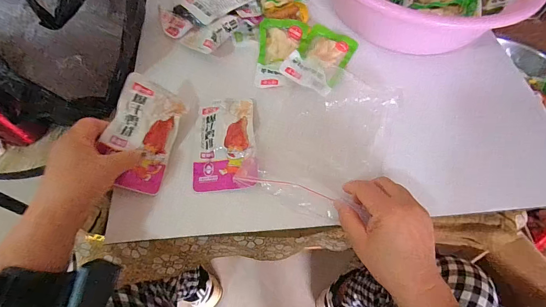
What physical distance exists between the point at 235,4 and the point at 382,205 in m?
0.407

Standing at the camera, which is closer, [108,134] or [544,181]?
[108,134]

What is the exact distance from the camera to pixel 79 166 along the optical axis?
0.909ft

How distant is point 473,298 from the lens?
0.368 metres

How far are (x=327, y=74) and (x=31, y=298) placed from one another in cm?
41.6

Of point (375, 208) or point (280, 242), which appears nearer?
point (375, 208)

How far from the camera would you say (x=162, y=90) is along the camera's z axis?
0.384 metres

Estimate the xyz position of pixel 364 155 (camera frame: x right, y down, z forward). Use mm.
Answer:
(120, 2, 385)

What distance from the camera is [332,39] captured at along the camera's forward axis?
1.603ft

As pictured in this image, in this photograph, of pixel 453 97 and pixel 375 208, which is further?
pixel 453 97

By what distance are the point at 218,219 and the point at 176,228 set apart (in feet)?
0.158

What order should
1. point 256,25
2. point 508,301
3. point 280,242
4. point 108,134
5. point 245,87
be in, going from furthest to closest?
1. point 508,301
2. point 256,25
3. point 245,87
4. point 280,242
5. point 108,134

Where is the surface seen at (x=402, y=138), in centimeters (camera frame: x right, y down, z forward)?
(17.9, -2.1, 40.7)

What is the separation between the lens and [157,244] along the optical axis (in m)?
0.357

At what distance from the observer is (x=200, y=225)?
341mm

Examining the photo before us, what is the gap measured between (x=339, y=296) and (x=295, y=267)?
0.150 meters

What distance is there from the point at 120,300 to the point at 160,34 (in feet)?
1.292

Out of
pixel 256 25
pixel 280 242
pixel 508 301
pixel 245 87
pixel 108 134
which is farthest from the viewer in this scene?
pixel 508 301

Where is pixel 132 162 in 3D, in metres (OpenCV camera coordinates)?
(-0.156, 0.010, 0.327)

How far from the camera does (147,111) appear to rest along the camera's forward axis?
14.17 inches

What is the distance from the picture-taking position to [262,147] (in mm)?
377

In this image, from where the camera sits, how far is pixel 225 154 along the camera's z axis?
37.4 centimetres

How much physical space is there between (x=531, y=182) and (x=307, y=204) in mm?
295
